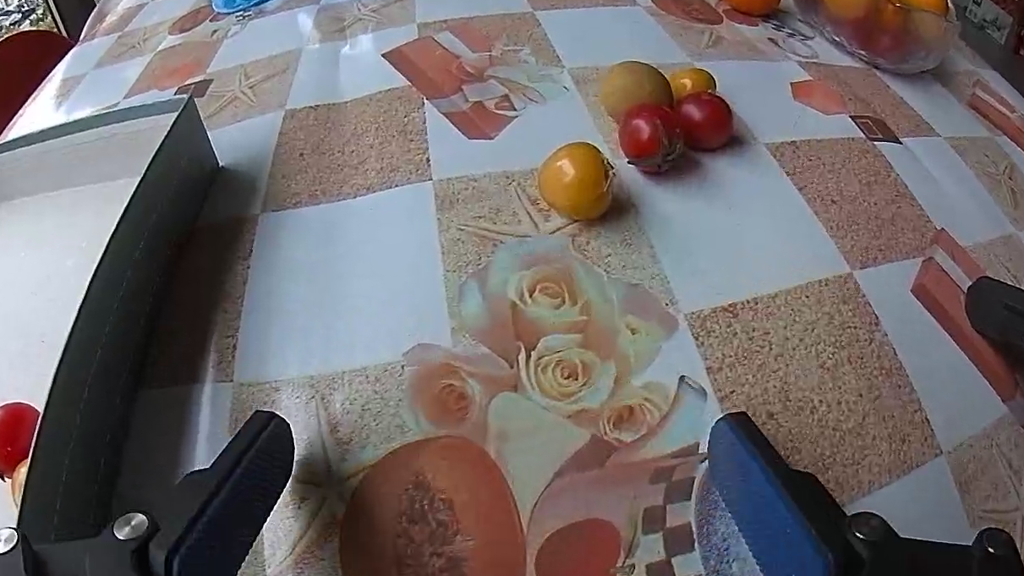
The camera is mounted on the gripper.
Between the dark-rimmed white tray at [98, 316] and the brownish-green fruit at [637, 88], which is at greater depth? Answer: The brownish-green fruit is further away.
How wide do my fingers need to spread to hold the yellow tomato at [577, 181]? Answer: 2.4 cm
